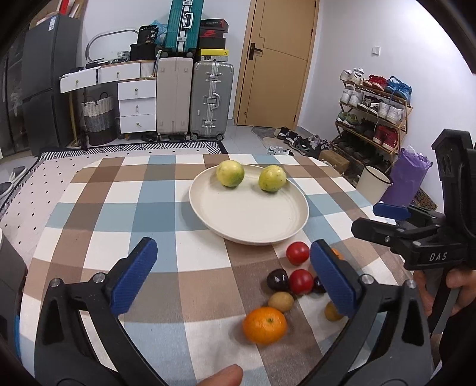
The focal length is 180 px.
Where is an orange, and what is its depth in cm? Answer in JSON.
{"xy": [265, 326], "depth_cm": 12.4}
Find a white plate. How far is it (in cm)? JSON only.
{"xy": [243, 213], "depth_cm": 29.1}
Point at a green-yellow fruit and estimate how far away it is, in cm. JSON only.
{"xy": [230, 172], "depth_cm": 31.8}
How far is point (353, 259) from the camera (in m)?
0.231
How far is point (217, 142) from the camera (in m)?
1.640
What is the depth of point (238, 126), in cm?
216.4
